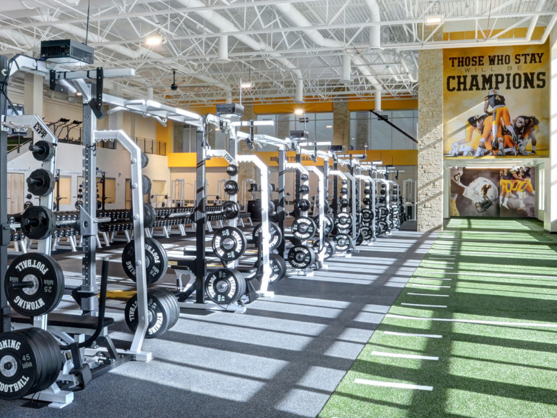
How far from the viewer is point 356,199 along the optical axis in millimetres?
12625

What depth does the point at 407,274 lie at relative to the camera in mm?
8790

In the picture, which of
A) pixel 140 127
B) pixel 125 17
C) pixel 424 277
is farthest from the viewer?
pixel 140 127

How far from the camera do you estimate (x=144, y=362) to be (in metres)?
4.13

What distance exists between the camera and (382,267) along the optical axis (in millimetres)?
9688

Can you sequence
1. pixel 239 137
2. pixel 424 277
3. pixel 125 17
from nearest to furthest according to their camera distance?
1. pixel 239 137
2. pixel 424 277
3. pixel 125 17

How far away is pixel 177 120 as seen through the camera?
214 inches

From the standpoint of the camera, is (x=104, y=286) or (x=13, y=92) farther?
(x=13, y=92)

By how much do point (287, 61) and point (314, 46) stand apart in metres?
2.62

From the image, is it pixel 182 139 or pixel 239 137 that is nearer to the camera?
pixel 239 137

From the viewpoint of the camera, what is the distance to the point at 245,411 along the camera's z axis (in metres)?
3.26

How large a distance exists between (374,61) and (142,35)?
28.4 ft

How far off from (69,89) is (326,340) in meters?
2.77

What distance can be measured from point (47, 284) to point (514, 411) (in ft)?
9.09

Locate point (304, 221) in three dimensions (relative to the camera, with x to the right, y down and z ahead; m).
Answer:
(0.43, 0.21, 10.00)

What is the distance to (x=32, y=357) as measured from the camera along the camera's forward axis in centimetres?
320

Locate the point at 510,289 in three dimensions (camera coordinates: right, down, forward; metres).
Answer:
(2.94, 1.02, 7.50)

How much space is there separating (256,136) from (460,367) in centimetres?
412

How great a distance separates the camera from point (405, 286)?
7625mm

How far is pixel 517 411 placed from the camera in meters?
3.25

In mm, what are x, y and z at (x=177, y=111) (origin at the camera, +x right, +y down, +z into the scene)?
(-870, -839, 5043)

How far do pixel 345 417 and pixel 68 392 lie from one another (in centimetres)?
159

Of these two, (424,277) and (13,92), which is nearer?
(424,277)
